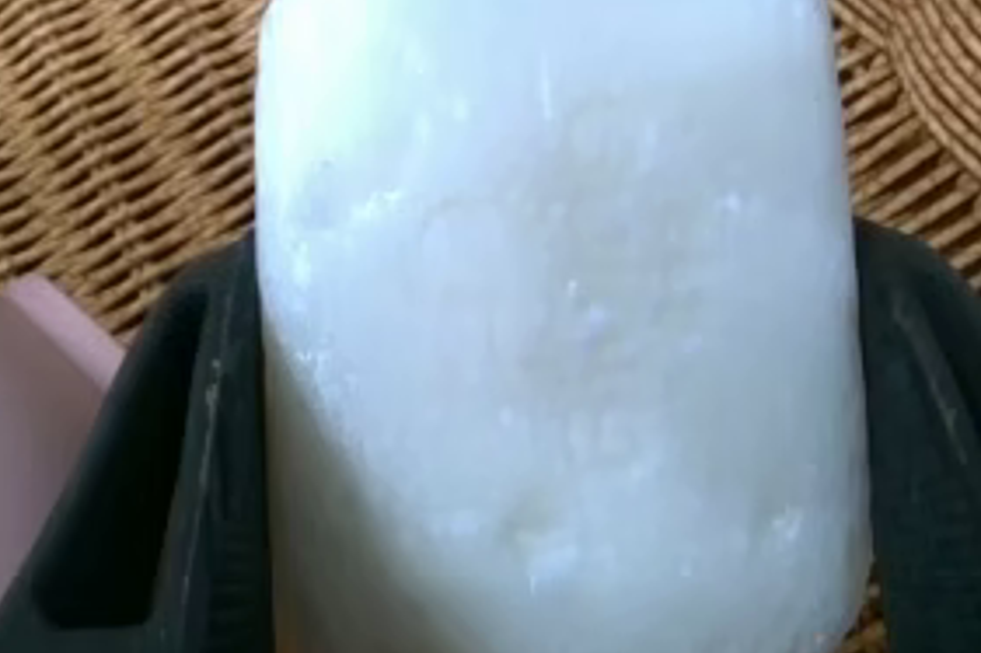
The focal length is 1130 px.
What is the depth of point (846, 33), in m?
0.226
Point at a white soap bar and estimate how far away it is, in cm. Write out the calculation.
Location: (560, 312)
Edges: (263, 329), (852, 297)
Apparent span = √((852 − 263)² + (329 − 297)²) = 590 px
Physical span ≈ 6.0 cm
Distance = focal length × physical span ÷ apparent span = 1130 × 6.0 ÷ 590 = 11.5 cm
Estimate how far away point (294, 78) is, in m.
0.118
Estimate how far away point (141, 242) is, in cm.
24.0
